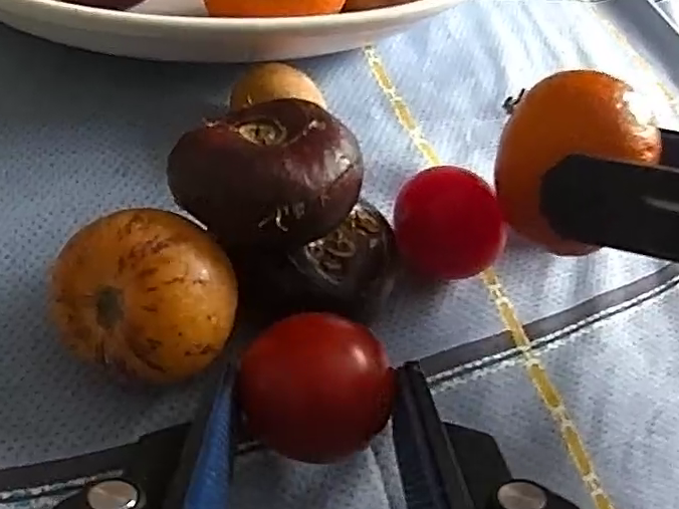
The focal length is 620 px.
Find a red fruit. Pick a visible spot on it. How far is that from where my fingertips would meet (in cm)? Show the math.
Where the fingertips would meet: pixel (313, 391), depth ≈ 13.1 cm
Red fruit: pixel (316, 388), depth ≈ 11.0 cm
Forward = object depth − fingertip depth = 11.0 − 13.1 = -2.1 cm
Right of the fingertips ≈ 0.1 cm
Down from the fingertips ≈ -0.6 cm
Total distance = √(forward² + right² + down²) = √((-2.1)² + 0.1² + (-0.6)²) = 2.2 cm
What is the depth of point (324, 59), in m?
0.219
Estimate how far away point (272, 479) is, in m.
0.128
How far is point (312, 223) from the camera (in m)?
0.128
